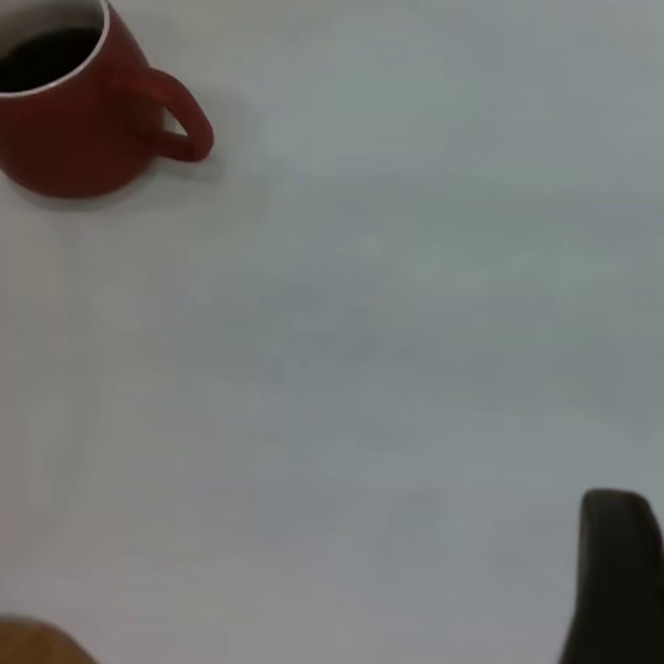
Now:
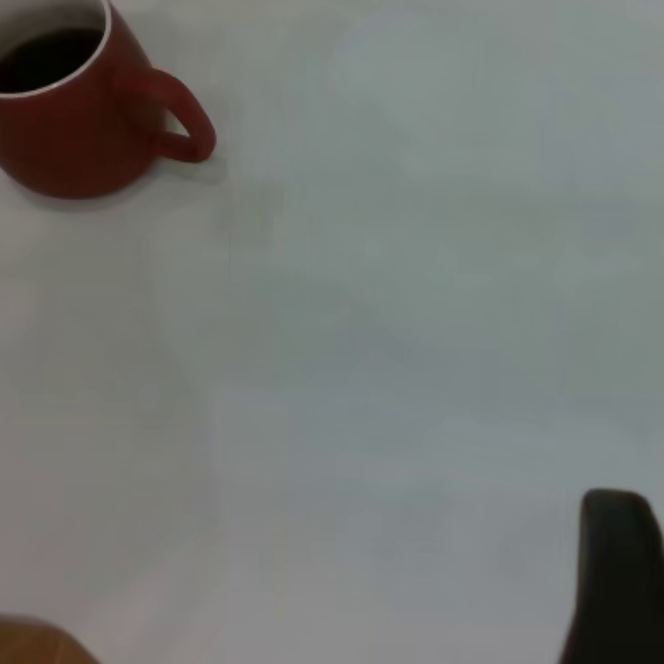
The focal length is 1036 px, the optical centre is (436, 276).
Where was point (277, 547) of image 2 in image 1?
[274, 546]
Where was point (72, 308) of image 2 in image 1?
[70, 307]
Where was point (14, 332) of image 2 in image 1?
[12, 331]
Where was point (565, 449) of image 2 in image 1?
[563, 448]
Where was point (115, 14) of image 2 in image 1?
[113, 14]
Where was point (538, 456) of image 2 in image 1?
[535, 455]
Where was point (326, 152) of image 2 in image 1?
[324, 152]
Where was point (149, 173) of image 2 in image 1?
[147, 172]
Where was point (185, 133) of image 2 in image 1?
[182, 133]
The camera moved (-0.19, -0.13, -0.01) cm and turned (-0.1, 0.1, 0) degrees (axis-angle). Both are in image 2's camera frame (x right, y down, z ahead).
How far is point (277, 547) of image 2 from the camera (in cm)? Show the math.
Same point in image 1: (274, 546)
Lens distortion: small
Without the rotation = (274, 546) rotated by (0.1, -0.1, 0) degrees = (272, 544)
Shift in x = 272 - 277 = -5 px, too small to triangulate
Estimated depth ~ 48.7 cm
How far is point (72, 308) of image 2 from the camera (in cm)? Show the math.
Same point in image 1: (70, 307)
Lens distortion: small
Without the rotation = (70, 307) rotated by (0.1, -0.1, 0) degrees = (68, 305)
Shift in x = 68 - 72 = -4 px, too small to triangulate
Estimated depth ~ 54.9 cm
